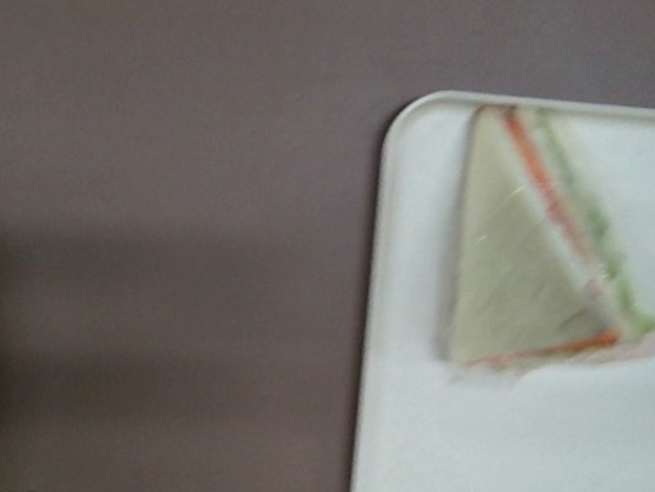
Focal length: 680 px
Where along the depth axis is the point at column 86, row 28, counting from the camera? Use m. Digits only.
0.365
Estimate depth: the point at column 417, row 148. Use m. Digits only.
0.389
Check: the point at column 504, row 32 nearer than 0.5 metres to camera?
yes
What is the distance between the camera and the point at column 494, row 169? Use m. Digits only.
0.394
